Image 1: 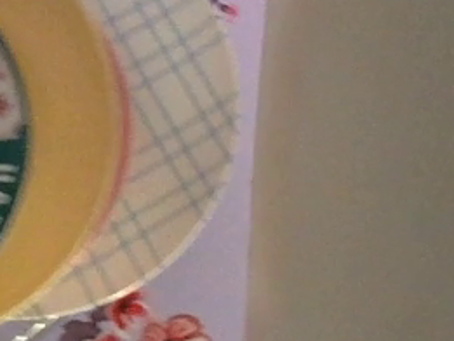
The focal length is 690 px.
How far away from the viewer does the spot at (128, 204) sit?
Approximately 0.415 meters.

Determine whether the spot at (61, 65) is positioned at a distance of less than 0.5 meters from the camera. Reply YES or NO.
YES.

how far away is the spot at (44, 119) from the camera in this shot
Approximately 0.306 meters.

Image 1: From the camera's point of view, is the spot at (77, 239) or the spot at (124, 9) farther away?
The spot at (124, 9).

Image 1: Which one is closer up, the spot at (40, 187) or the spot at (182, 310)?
The spot at (40, 187).

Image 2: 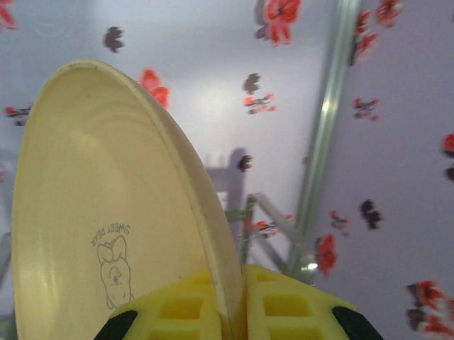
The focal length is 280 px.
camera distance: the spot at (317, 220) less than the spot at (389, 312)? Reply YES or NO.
NO.

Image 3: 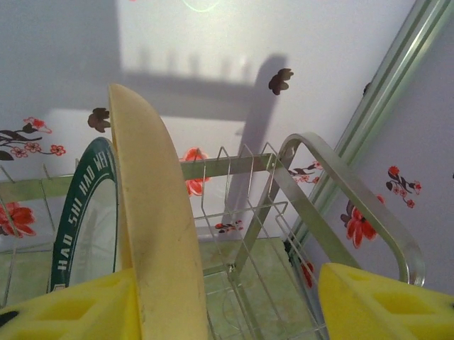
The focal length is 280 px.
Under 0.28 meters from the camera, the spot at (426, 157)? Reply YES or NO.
NO.

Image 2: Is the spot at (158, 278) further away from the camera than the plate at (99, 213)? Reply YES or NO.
NO.

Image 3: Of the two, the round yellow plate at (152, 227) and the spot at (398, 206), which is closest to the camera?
The round yellow plate at (152, 227).

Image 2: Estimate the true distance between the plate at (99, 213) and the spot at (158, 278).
Approximately 0.058 meters.

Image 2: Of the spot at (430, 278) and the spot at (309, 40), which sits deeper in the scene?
The spot at (309, 40).

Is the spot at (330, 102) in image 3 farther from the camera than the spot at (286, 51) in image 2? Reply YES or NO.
NO.

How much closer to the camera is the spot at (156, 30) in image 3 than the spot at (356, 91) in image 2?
0.190 meters.

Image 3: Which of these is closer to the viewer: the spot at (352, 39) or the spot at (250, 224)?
The spot at (352, 39).

